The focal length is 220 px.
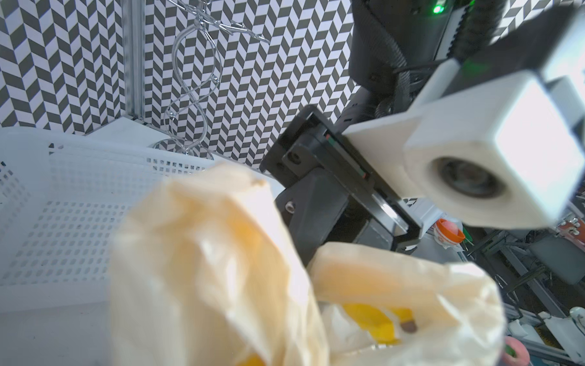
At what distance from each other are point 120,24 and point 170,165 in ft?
1.13

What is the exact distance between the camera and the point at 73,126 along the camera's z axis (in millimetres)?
501

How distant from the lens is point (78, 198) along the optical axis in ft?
1.38

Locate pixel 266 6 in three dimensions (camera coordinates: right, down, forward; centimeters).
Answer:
(-5.9, -38.9, 53.2)

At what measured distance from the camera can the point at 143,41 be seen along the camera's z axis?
584 mm

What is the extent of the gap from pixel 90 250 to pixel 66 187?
0.12 meters

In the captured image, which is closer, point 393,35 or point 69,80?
point 393,35

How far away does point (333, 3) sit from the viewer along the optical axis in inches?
20.43

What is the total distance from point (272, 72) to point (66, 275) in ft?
1.86

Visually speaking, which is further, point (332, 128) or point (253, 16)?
point (253, 16)

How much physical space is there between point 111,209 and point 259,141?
0.41m

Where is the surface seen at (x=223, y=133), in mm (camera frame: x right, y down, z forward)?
(-216, -144, 710)

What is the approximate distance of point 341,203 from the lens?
0.352 feet

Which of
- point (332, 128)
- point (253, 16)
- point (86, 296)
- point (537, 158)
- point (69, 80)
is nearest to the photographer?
point (537, 158)

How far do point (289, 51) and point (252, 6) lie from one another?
12.0 centimetres

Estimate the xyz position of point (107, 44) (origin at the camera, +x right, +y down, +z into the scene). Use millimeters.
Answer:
(-404, -284, 509)

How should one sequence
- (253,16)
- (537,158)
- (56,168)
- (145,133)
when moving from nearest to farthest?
(537,158) < (56,168) < (253,16) < (145,133)

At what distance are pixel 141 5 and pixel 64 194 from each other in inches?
17.05

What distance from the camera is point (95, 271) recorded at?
35.2 centimetres

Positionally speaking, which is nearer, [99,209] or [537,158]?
[537,158]

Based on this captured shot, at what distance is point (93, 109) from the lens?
0.54 metres

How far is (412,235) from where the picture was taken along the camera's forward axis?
12.9 centimetres

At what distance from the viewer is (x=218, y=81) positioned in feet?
2.05
